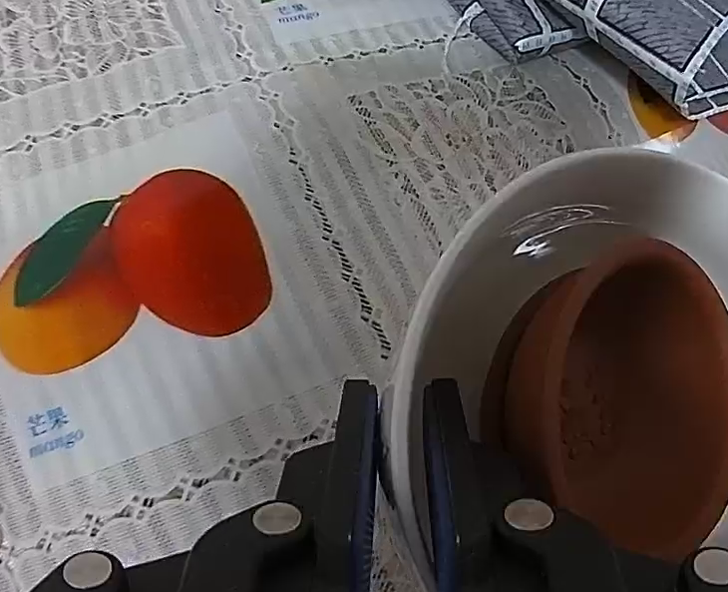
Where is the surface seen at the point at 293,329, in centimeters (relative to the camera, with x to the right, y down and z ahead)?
(-2.0, 1.0, 17.3)

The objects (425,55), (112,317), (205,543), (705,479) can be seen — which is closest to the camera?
(205,543)

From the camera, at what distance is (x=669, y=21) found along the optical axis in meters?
0.18

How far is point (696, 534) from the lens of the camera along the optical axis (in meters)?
0.11

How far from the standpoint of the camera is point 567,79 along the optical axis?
22.7cm

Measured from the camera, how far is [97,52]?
19.3 centimetres

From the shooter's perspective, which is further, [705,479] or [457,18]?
[457,18]

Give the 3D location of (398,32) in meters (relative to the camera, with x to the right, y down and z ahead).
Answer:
(0.013, -0.103, 0.226)

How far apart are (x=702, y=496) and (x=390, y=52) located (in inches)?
7.27

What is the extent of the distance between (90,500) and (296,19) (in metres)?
0.18

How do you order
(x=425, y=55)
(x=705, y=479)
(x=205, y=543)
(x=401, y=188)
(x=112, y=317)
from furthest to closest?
1. (x=425, y=55)
2. (x=401, y=188)
3. (x=112, y=317)
4. (x=705, y=479)
5. (x=205, y=543)

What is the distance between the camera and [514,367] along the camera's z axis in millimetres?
113

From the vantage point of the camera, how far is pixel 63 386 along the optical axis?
0.15m

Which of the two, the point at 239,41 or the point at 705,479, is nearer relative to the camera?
the point at 705,479

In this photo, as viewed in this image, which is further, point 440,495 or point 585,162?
point 585,162

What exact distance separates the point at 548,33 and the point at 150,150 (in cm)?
15.5

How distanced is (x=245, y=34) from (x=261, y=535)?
187 mm

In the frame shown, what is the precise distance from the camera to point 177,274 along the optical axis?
171 mm

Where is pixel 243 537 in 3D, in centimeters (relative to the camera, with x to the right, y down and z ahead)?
(-1.6, 3.2, 7.5)

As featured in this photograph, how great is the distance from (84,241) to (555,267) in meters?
0.13

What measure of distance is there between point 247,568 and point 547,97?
207 millimetres

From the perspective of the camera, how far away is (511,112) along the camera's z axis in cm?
21.7

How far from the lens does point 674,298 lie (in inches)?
4.83
